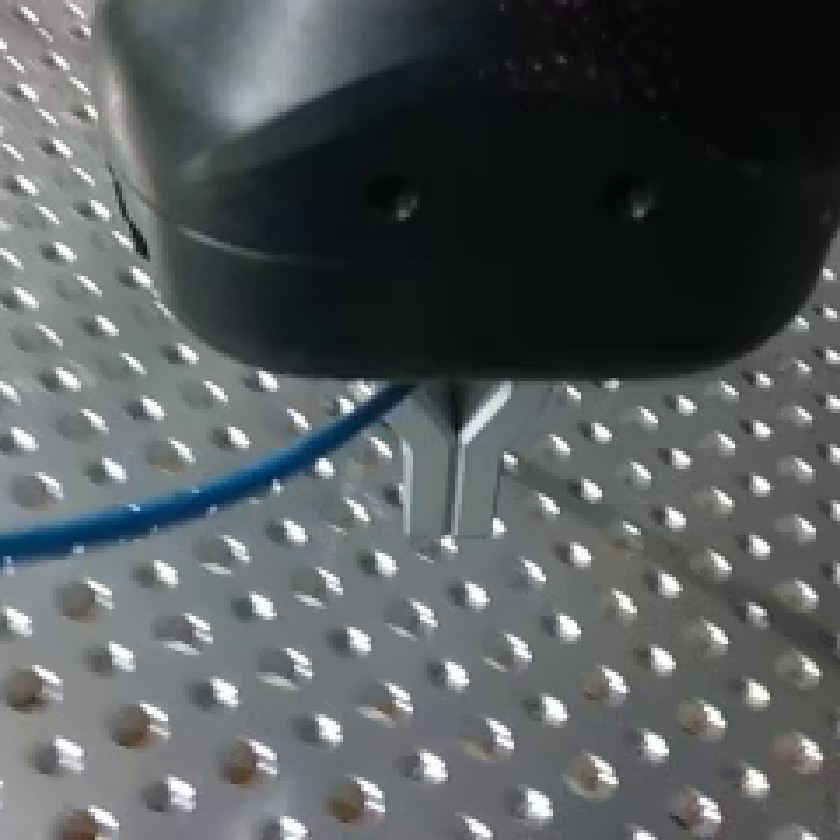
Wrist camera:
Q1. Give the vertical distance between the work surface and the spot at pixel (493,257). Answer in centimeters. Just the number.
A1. 12.4

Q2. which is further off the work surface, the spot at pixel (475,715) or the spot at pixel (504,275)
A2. spot at pixel (504,275)

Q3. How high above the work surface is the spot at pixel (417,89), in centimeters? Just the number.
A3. 13.6

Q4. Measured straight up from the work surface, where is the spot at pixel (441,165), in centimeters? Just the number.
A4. 13.1

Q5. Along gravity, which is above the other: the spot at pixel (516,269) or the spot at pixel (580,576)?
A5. spot at pixel (516,269)

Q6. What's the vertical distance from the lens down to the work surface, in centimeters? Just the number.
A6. 17.0

